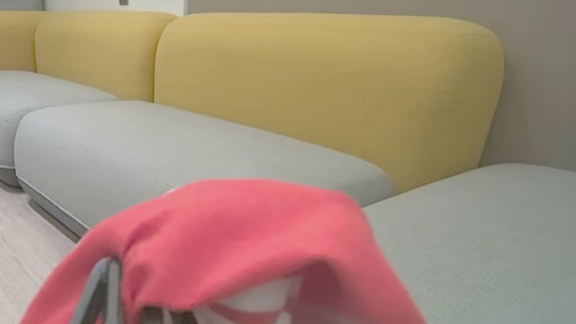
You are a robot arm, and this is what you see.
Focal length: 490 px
1. Range to the surface at <431, 190>?
a: 1.06 meters
b: 1.55 meters
a
2. Range to the surface at <179, 88>?
a: 2.74 meters
b: 1.92 meters
c: 1.34 meters
d: 0.93 meters
b
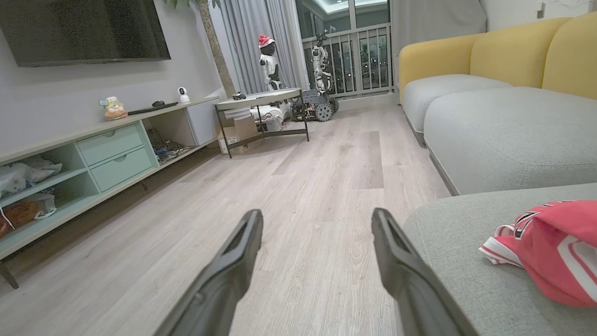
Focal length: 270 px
3. Range to the surface at <242, 4>?
a: 1.75 meters
b: 3.54 meters
c: 0.86 meters
b
4. Range to the surface at <273, 36>?
a: 5.19 meters
b: 2.63 meters
c: 3.70 meters
c
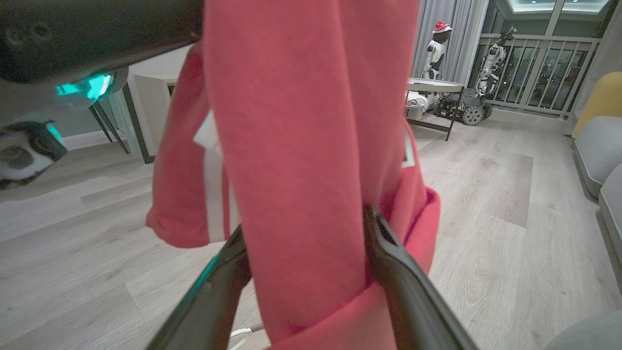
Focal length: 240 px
5. Range to the surface at <478, 189>?
a: 2.43 meters
b: 1.35 meters
b
6. Range to the surface at <95, 149>?
a: 0.97 meters
b: 1.66 meters
c: 2.83 meters
b
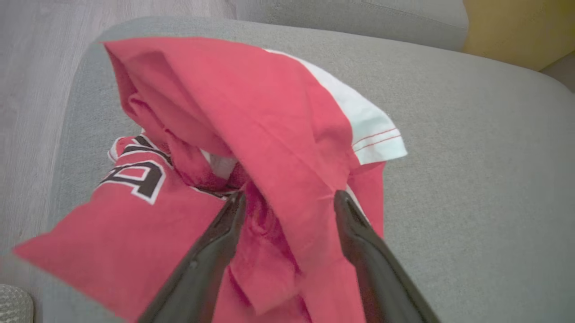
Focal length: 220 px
7. Range to the surface at <253, 17>?
a: 0.76 meters
b: 0.47 meters
b
8. Range to the surface at <69, 121>?
a: 0.41 meters
b: 0.24 meters
b
